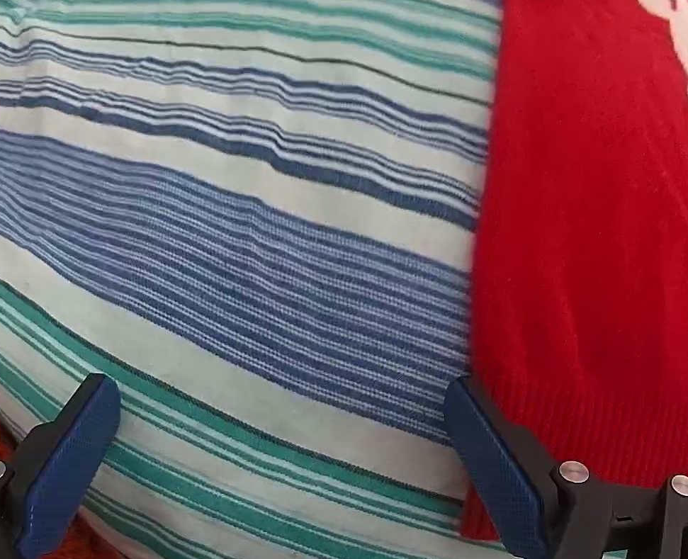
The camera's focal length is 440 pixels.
<question>Looking at this photo, what's the depth of the red sweater @ (638, 230) (cm)?</question>
<answer>12.2 centimetres</answer>
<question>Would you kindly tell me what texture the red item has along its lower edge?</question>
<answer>Its lower edge has a ribbed knit texture.</answer>
<question>Of the spot at pixel (640, 360) and the striped bedspread @ (157, 159), which sits deeper in the scene?</question>
<answer>The striped bedspread @ (157, 159)</answer>
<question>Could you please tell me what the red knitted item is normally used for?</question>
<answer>It appears to be a garment, which is normally worn to keep warm.</answer>
<question>Estimate how far from the lens the spot at pixel (49, 196) is. Give it in cm.</question>
<answer>12.8 centimetres</answer>
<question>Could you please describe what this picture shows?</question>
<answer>A red knitted garment lies on a striped cloth in blue, green and white, with the two fingers of a gripper visible at the bottom of the view.</answer>
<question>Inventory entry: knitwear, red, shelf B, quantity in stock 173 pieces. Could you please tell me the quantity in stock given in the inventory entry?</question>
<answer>The inventory entry gives a quantity of 173 pieces in stock.</answer>
